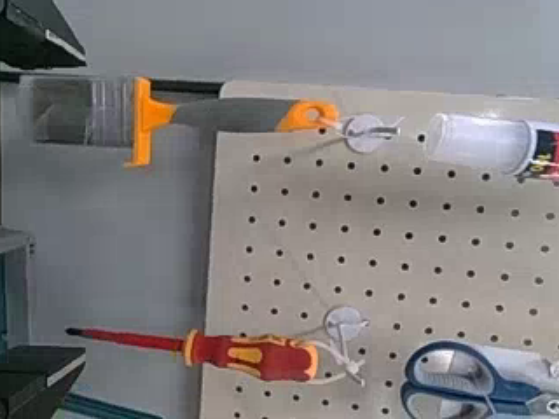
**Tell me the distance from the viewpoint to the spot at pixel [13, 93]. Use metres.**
about 0.407 m

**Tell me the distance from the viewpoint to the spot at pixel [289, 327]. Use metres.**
about 0.366 m

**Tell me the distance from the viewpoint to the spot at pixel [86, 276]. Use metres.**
about 0.418 m

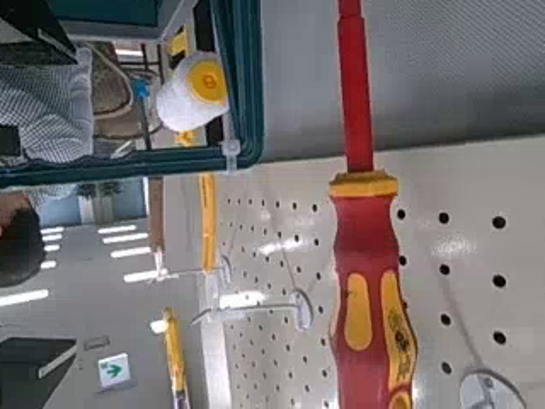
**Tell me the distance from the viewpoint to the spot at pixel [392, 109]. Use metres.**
about 0.266 m

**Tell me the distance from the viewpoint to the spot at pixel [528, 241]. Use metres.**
about 0.171 m

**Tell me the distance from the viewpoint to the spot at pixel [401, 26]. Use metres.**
about 0.253 m

